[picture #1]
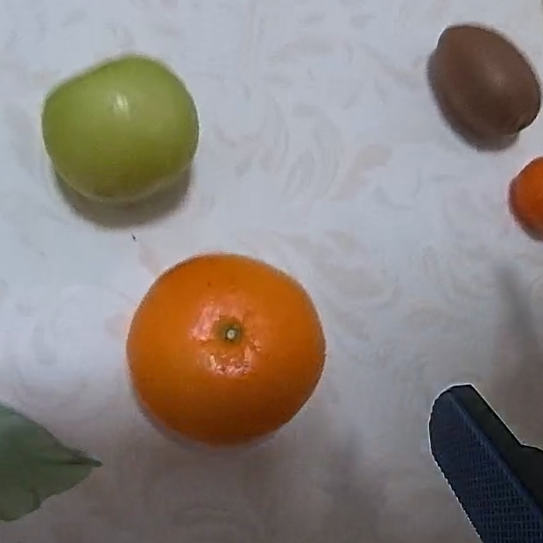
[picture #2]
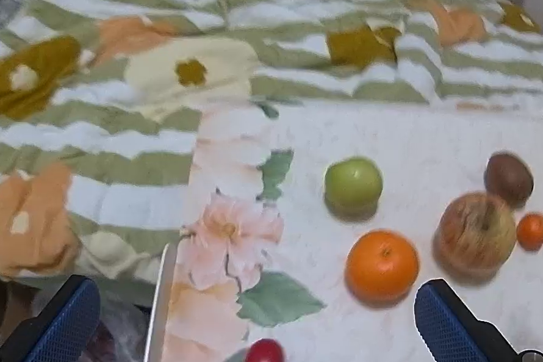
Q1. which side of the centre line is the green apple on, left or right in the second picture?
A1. right

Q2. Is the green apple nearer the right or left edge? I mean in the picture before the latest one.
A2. left

